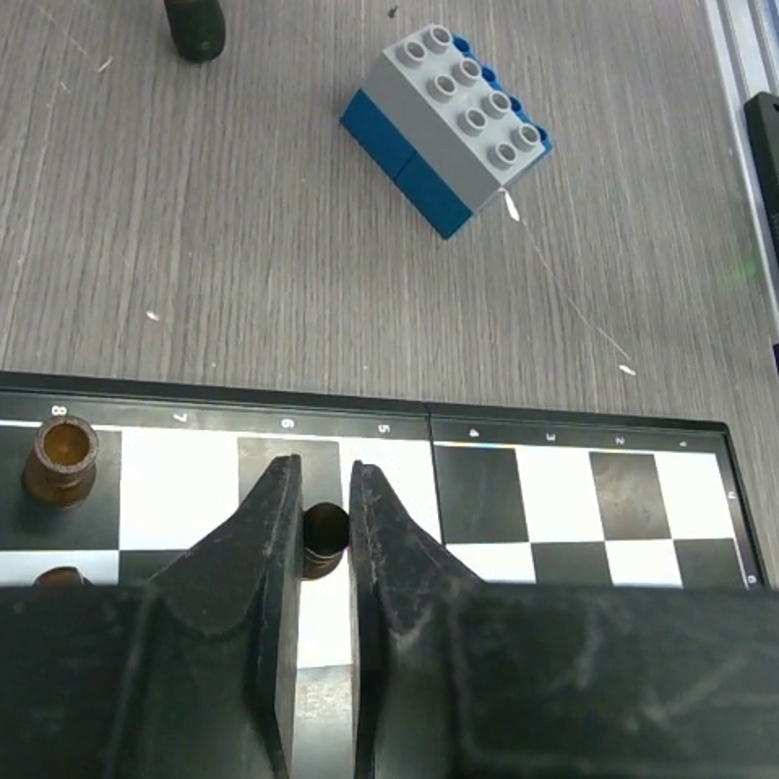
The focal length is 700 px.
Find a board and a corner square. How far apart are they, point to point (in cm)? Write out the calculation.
Board: at (565, 499), depth ≈ 23.8 cm
Corner square: at (474, 469), depth ≈ 22.8 cm
Difference across the image ≈ 3.5 cm
Depth difference = 23.8 - 22.8 = 1.0 cm
Straight-line distance = √(difference across the image² + depth difference²) = √(3.5² + 1.0²) = 3.6 cm
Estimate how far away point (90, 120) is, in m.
0.234
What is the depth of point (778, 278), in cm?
36.1
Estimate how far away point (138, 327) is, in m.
0.217
